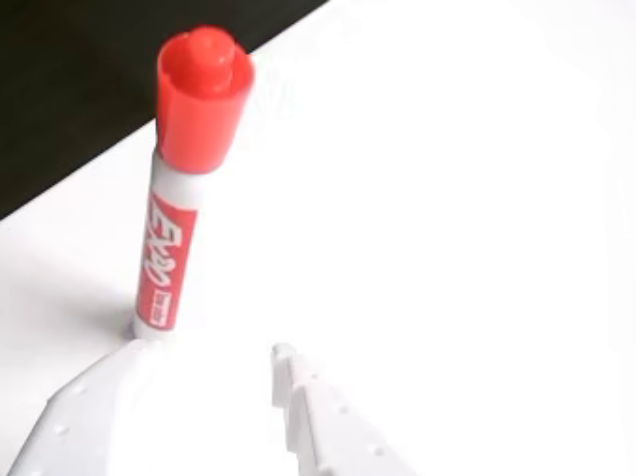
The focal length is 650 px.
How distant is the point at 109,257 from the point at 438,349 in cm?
10.7

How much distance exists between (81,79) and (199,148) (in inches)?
39.11

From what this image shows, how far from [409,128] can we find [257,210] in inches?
2.98

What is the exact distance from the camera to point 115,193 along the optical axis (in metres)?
0.200

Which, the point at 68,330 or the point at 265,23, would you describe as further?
the point at 265,23

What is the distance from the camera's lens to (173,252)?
0.416 ft

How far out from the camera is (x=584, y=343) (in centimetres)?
22.8

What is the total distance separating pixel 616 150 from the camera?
0.917ft

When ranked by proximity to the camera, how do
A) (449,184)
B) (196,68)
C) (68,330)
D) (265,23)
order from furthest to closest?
(265,23) → (449,184) → (68,330) → (196,68)

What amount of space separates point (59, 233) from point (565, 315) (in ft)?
0.553

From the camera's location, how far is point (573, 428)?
210 millimetres

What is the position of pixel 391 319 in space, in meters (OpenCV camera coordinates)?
(0.023, 0.026, 0.213)

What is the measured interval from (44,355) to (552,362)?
15.8 centimetres

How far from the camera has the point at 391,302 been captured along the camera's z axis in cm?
21.7

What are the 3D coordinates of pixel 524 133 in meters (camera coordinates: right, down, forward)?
(0.080, -0.041, 0.273)

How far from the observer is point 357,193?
9.32 inches

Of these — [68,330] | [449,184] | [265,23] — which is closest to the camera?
[68,330]

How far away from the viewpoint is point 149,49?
1068 mm

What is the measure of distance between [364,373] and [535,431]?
55 millimetres

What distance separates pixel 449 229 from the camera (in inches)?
9.45

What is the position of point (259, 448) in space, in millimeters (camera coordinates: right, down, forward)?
(-16, 59, 177)

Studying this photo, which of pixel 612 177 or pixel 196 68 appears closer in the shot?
pixel 196 68
